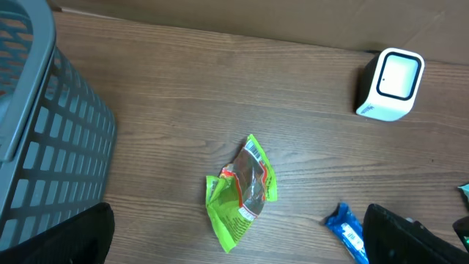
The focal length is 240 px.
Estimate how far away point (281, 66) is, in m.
0.533
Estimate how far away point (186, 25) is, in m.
0.540
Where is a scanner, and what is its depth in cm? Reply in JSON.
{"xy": [393, 83], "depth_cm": 45.6}
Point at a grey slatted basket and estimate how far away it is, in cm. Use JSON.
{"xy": [37, 132], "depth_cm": 24.1}
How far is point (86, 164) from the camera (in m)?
0.355
